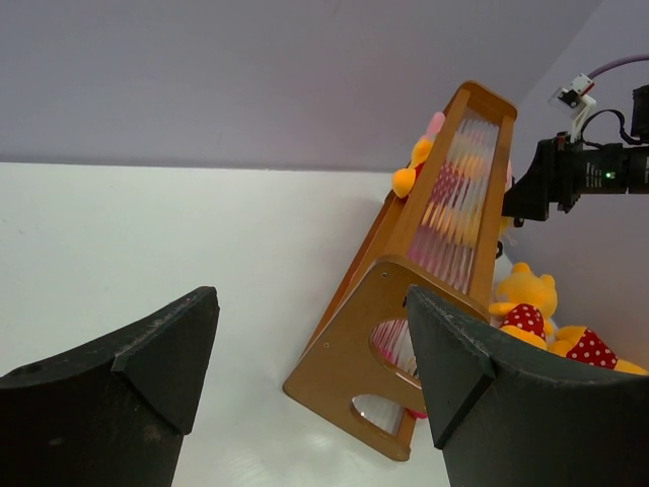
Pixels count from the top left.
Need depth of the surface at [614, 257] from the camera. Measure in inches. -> about 30.6 in
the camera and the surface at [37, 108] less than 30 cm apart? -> no
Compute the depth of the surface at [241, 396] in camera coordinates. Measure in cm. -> about 50.9 cm
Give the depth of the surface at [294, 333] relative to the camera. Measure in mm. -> about 592 mm
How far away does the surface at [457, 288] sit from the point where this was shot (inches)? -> about 14.1 in
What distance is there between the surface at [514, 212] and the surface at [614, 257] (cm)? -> about 40.4 cm
